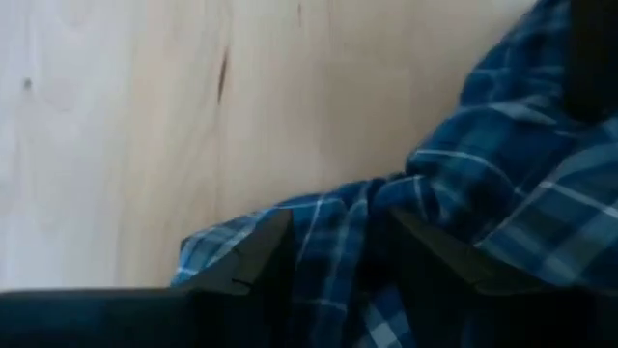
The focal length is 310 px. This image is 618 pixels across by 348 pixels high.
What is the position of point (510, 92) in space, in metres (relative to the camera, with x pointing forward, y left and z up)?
(0.117, -0.076, 0.031)

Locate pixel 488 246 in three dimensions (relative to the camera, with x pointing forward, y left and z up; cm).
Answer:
(9.8, -5.7, -2.2)

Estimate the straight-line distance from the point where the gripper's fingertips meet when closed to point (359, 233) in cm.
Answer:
0.8

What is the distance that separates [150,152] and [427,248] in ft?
0.428

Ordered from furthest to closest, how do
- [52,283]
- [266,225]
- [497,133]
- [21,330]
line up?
[52,283], [497,133], [266,225], [21,330]

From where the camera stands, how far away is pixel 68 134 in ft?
0.478

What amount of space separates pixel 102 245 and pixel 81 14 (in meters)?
0.111

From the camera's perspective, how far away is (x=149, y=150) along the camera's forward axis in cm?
14.9

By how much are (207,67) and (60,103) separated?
7.0cm

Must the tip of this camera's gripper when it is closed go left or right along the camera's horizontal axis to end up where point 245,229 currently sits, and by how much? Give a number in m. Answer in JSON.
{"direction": "left", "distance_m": 0.035}

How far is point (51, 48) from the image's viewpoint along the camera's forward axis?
14.9 centimetres

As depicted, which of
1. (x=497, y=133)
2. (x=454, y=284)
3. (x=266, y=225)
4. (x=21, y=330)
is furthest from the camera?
(x=497, y=133)

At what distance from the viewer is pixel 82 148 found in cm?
14.6

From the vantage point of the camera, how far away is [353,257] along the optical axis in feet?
0.350

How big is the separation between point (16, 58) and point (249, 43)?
10.8 centimetres

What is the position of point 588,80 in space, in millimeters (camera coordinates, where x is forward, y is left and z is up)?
(98, -88, 30)

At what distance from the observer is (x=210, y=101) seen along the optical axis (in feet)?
0.507

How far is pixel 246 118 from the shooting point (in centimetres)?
15.3

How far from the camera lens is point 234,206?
5.73 inches

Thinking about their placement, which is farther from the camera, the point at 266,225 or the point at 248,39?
the point at 248,39

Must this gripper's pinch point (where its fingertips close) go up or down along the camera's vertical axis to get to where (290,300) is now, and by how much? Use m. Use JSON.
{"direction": "down", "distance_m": 0.022}

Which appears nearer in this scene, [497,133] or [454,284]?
[454,284]

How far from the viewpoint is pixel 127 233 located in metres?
0.145

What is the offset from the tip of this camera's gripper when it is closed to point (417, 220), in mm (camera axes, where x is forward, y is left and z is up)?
(-17, -22, 5)

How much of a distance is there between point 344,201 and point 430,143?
40 millimetres

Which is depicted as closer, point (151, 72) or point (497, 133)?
point (497, 133)

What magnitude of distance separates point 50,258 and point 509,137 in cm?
19.5
